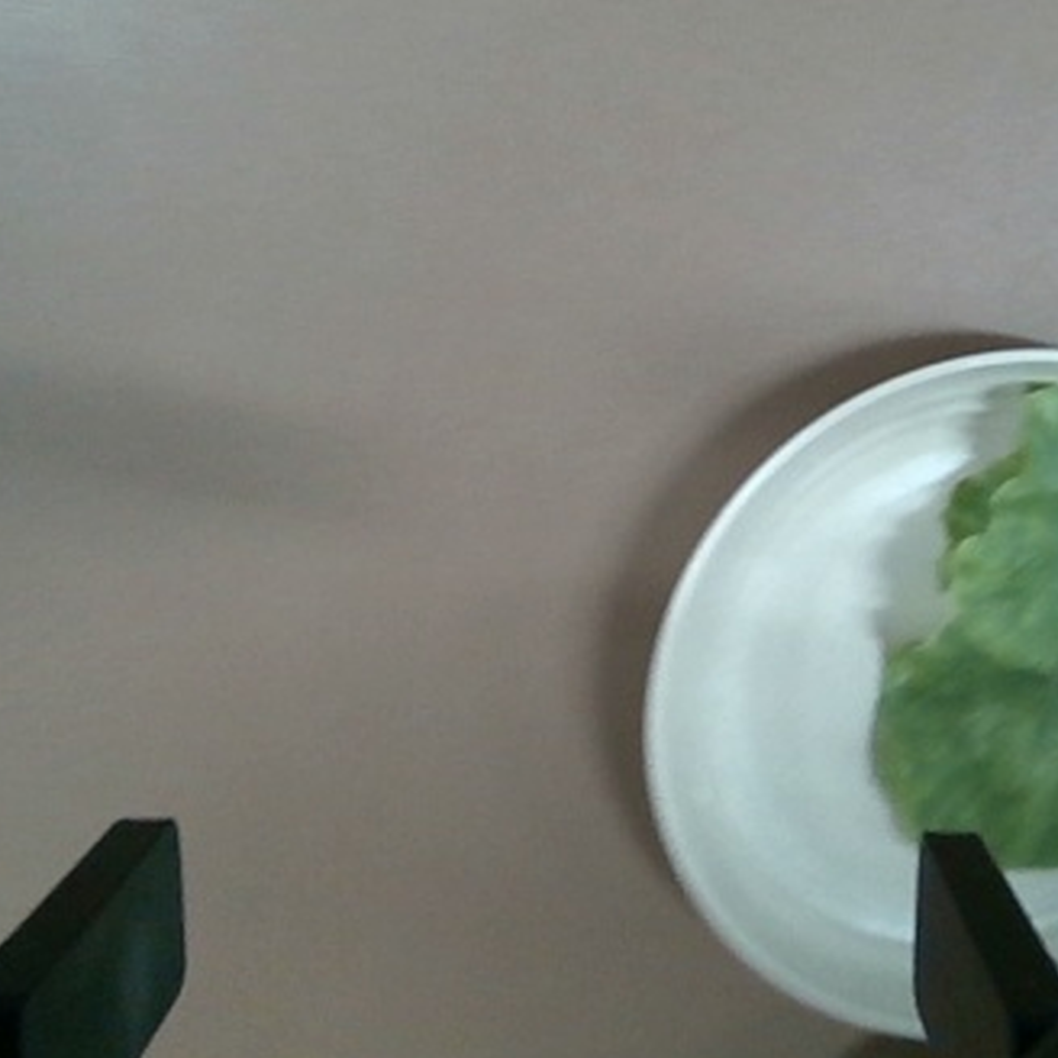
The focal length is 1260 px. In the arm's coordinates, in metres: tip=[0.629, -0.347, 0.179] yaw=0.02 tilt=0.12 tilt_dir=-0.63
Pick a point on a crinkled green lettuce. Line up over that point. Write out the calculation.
Crinkled green lettuce: at (1053, 682)
Spot straight below the gripper: (531, 540)
Offset right in the image: about 0.142 m
Offset up in the image: about -0.041 m
Image right, in the arm's axes = (cos(yaw), sin(yaw)) = (cos(0.02), sin(0.02)) = (1.000, 0.020)
Image up, in the arm's axes = (-sin(yaw), cos(yaw)) = (-0.020, 1.000)
Move = offset right * image right + offset up * image up = 0.142 * (1.000, 0.020) + (-0.041) * (-0.020, 1.000) = (0.143, -0.038) m
New position = tip + move = (0.629, -0.347) + (0.143, -0.038) = (0.772, -0.385) m
Length of the move = sqrt(0.143^2 + (-0.038)^2) = 0.148 m
Lined up to begin with (within 0.02 m)? 0.148 >= 0.02, so no
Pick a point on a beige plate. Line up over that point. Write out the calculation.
Beige plate: at (782, 695)
Spot straight below the gripper: (531, 540)
Offset right in the image: about 0.068 m
Offset up in the image: about -0.045 m
Image right, in the arm's axes = (cos(yaw), sin(yaw)) = (cos(0.02), sin(0.02)) = (1.000, 0.020)
Image up, in the arm's axes = (-sin(yaw), cos(yaw)) = (-0.020, 1.000)
Move = offset right * image right + offset up * image up = 0.068 * (1.000, 0.020) + (-0.045) * (-0.020, 1.000) = (0.069, -0.044) m
New position = tip + move = (0.629, -0.347) + (0.069, -0.044) = (0.698, -0.391) m
Length of the move = sqrt(0.069^2 + (-0.044)^2) = 0.082 m
Lined up to begin with (within 0.02 m)? 0.082 >= 0.02, so no
